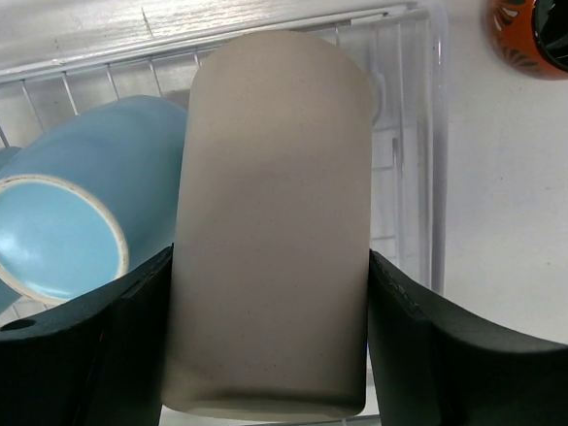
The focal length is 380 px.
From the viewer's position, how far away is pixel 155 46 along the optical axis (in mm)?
251

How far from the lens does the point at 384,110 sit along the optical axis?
0.261 m

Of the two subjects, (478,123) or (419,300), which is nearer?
(419,300)

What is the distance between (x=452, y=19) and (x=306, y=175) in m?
0.191

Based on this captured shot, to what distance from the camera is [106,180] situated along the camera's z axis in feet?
0.475

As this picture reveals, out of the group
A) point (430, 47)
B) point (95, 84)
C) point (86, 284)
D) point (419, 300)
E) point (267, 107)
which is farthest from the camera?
point (95, 84)

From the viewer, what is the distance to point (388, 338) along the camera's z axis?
0.111 meters

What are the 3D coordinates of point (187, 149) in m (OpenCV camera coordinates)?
(-0.034, -0.022, 0.134)

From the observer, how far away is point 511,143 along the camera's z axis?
266 millimetres

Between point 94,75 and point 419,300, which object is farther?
point 94,75

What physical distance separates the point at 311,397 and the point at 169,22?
0.783 ft

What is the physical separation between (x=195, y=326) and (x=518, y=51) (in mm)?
215

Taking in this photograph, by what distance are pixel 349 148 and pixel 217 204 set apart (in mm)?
47

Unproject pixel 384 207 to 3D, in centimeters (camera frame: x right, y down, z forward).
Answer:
(7.7, -0.4, 29.0)

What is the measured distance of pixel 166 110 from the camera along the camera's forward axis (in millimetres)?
210

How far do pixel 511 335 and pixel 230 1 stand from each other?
242mm

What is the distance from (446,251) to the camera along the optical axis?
304 mm

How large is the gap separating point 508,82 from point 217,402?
26.3 cm

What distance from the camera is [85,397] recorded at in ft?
0.256

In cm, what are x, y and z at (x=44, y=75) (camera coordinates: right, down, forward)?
(-16.5, -9.5, 26.2)

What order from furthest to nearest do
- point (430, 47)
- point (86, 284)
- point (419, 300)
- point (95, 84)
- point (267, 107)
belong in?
1. point (95, 84)
2. point (430, 47)
3. point (86, 284)
4. point (267, 107)
5. point (419, 300)

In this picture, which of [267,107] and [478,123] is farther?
[478,123]

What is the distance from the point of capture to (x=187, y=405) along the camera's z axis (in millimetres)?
105
